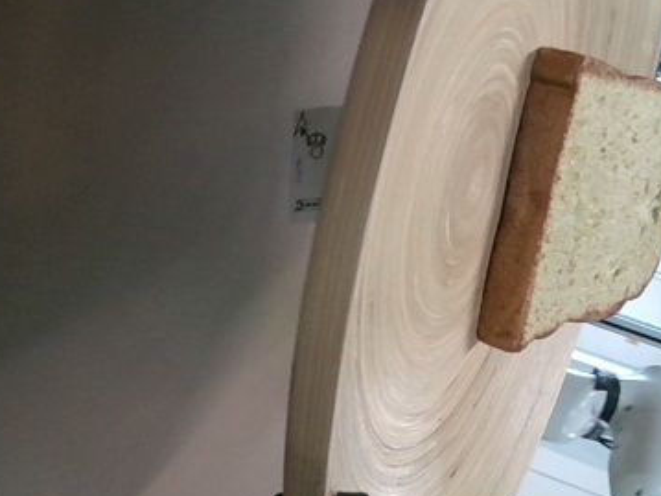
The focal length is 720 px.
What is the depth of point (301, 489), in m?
0.12
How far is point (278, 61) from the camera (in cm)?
32.1
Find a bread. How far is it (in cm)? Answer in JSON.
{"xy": [604, 135], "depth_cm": 24.3}
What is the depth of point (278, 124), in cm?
34.1
